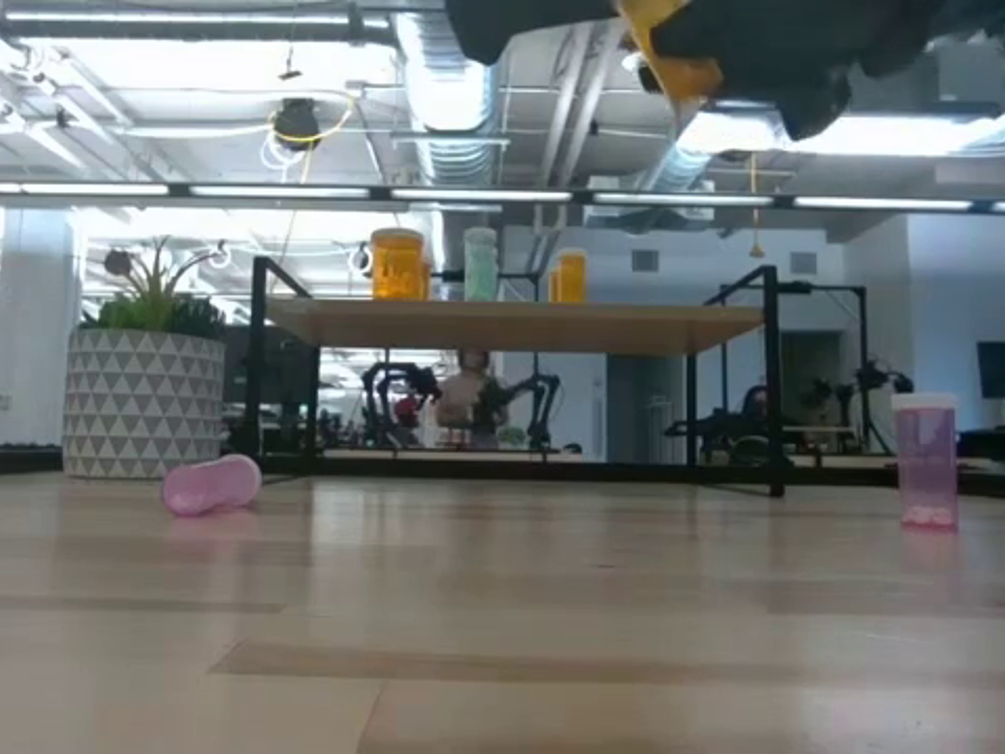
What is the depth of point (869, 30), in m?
0.270
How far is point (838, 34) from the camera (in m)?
0.243
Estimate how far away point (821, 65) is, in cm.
32.4
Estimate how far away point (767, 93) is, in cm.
29.2
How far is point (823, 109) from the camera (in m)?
0.321
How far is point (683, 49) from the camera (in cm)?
26.2
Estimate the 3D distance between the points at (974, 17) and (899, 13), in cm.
2.5
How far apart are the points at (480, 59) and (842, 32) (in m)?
0.195
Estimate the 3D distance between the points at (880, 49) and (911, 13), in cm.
2.7
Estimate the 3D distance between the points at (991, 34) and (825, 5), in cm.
9.7
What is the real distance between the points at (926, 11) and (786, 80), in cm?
5.4
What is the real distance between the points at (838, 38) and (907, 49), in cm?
4.8
